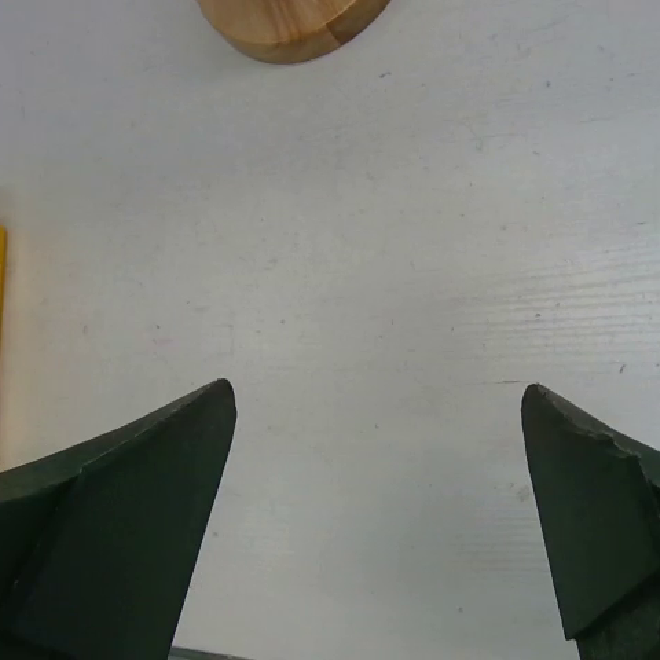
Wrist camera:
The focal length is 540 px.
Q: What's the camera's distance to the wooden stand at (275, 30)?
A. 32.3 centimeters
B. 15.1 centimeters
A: A.
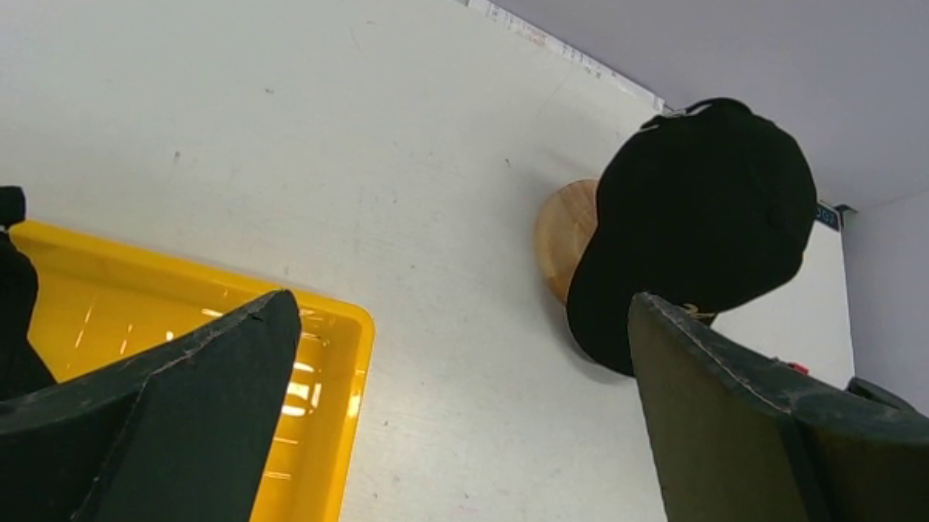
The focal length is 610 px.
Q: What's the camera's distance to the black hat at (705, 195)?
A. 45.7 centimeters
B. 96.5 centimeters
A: A.
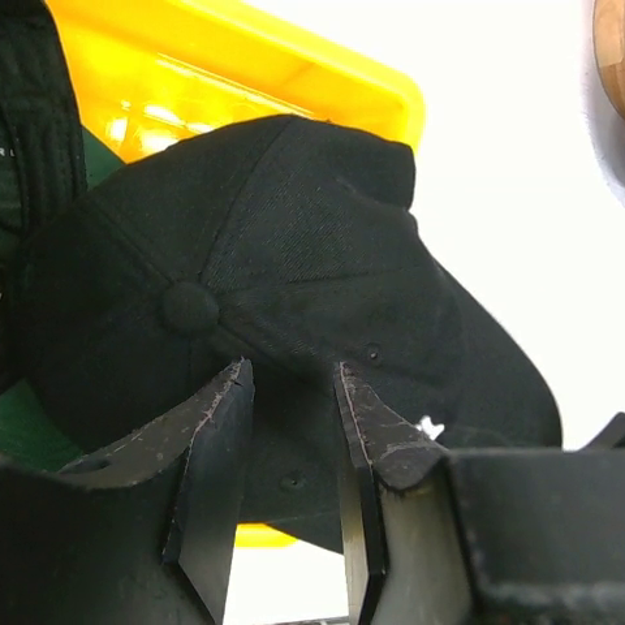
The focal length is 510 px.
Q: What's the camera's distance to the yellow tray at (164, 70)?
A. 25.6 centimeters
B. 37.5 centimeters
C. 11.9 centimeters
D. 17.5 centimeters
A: A.
